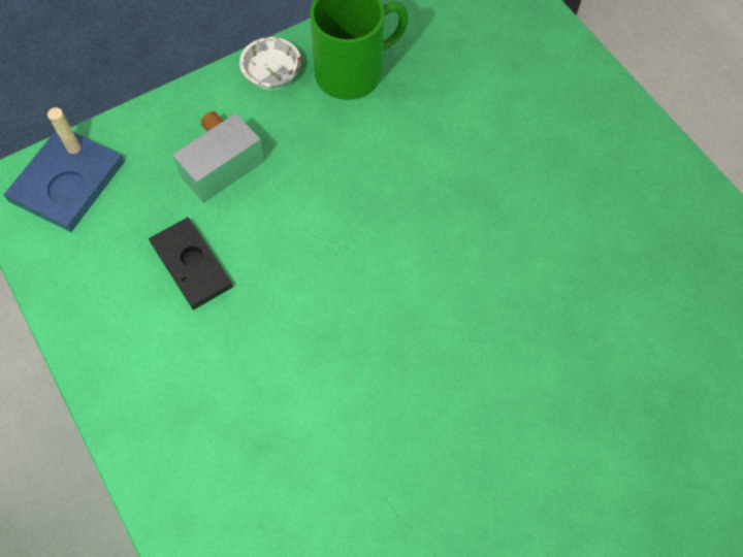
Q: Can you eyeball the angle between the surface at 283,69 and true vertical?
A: roughly 90 deg
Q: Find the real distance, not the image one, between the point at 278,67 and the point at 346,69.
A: roughly 0.10 m
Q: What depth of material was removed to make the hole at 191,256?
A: roughly 0.01 m
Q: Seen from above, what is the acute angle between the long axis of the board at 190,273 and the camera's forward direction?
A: roughly 36 deg
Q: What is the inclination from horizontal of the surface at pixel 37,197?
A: roughly 0 deg
